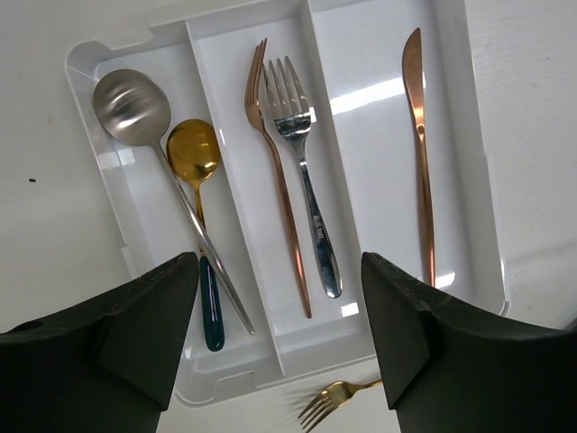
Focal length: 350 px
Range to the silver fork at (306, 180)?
0.273 meters.
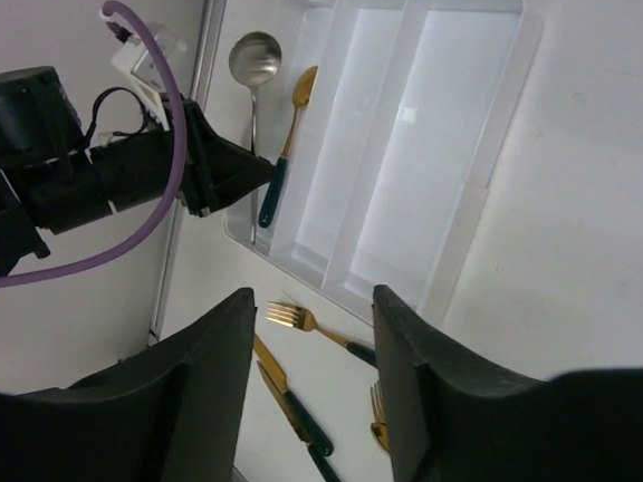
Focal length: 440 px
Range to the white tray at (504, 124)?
0.319 meters.
